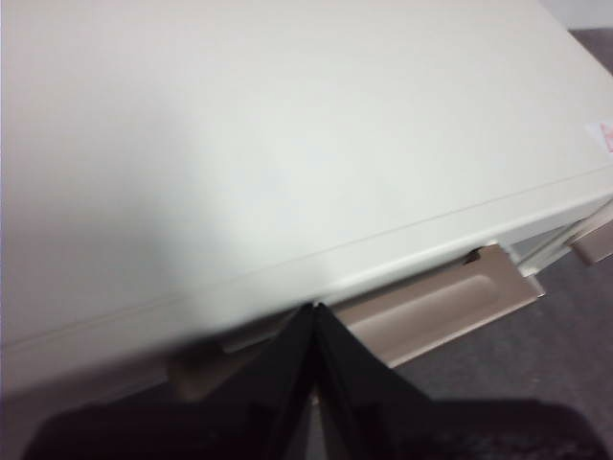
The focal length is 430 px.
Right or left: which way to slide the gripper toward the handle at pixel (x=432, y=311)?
right

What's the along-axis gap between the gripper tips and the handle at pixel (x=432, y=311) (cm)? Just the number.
3.0

